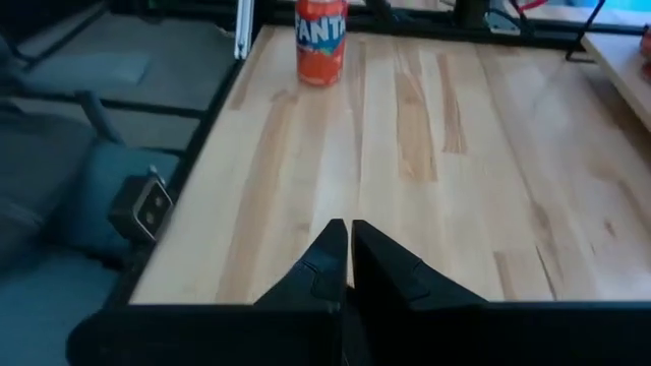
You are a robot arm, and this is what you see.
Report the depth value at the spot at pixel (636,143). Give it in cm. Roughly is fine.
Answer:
The spot at pixel (636,143) lies at roughly 42cm from the camera.
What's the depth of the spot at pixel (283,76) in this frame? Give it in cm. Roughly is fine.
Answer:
The spot at pixel (283,76) sits 49cm from the camera.
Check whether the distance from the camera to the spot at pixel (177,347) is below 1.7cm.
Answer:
no
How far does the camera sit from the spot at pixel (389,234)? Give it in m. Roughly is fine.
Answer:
Looking through the camera, the spot at pixel (389,234) is about 0.32m away.
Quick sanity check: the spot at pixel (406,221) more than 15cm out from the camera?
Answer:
yes
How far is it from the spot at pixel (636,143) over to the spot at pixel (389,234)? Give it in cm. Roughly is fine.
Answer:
The real-world distance between the spot at pixel (636,143) and the spot at pixel (389,234) is approximately 36cm.
